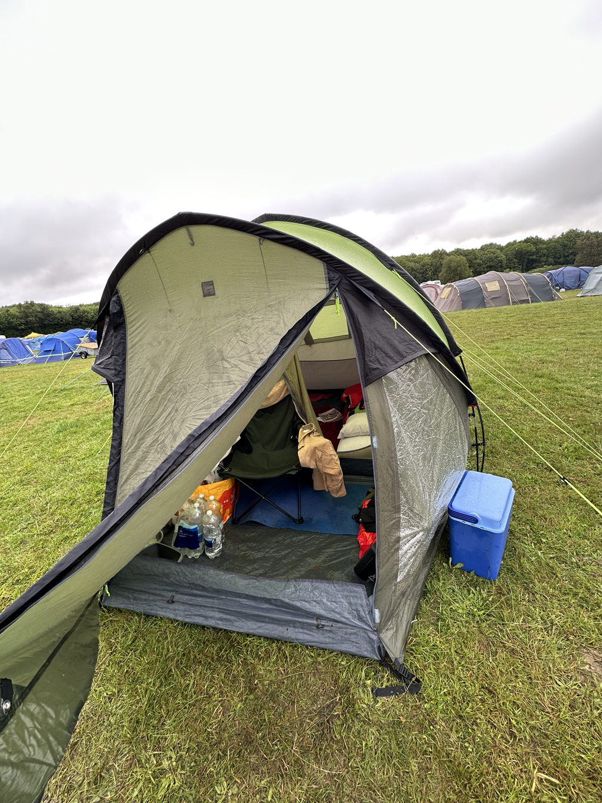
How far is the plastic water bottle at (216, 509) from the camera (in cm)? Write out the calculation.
Endpoints: (210, 495), (222, 523)
Physical size ≈ 23.5 cm
Apparent size = √((222 − 210)² + (523 − 495)²) = 30 px
Focal length ≈ 370 px
Distance from the camera = focal length × physical size / apparent size = 370 × 23.5 / 30 = 289.8 cm
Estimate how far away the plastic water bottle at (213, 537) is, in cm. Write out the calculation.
Endpoints: (210, 510), (210, 559)
Physical size ≈ 35.0 cm
Apparent size = 559 − 510 = 49 px
Distance from the camera = focal length × physical size / apparent size = 370 × 35.0 / 49 = 264.3 cm
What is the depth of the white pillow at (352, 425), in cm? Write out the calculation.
Endpoints: (338, 436), (369, 431)
Physical size ≈ 27.4 cm
Apparent size = √((369 − 338)² + (436 − 431)²) = 31 px
Distance from the camera = focal length × physical size / apparent size = 370 × 27.4 / 31 = 327.0 cm
